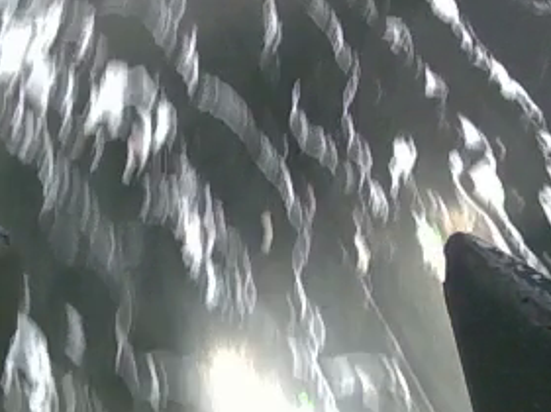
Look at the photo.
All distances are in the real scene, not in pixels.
Prompt: How much distance lies between the spot at [308, 232] and the spot at [318, 342], point to point? Use a full sentence.
Response: Measured point to point, the spot at [308, 232] and the spot at [318, 342] are 5.3 centimeters apart.

Prompt: What's the as-the-crow-flies distance from the spot at [497, 65] to the spot at [493, 189]? Use a full sentence.
Response: The distance separating the spot at [497, 65] and the spot at [493, 189] is roughly 7.0 centimeters.

Prompt: Quick one: depth of the spot at [446, 167]? Use a full sentence.
Response: Relative to the camera, the spot at [446, 167] sits at a depth of 40.1 centimeters.

Prompt: Please report the distance between the lens and the spot at [318, 342]. Use a full sentence.
Response: The camera depth at the spot at [318, 342] is 37.0 centimeters.

Prompt: i need the depth for the spot at [308, 232]
Use a full sentence.
Response: Relative to the camera, the spot at [308, 232] sits at a depth of 37.9 centimeters.

